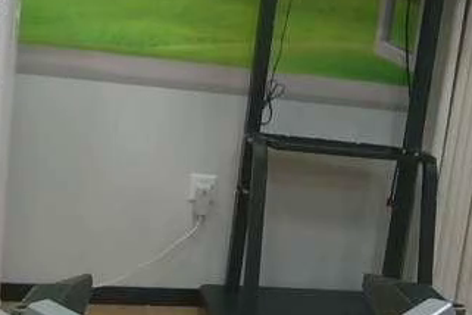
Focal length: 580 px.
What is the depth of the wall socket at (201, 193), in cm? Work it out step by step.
Real size ≈ 12.9 cm
Edges: (199, 216), (204, 175)
Size in the image = √((204 − 199)² + (216 − 175)²) = 41 px
Depth = focal length × real size / size in the image = 580 × 12.9 / 41 = 182.5 cm
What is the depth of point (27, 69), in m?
1.645
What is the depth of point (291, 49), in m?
1.801
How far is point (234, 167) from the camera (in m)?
1.827
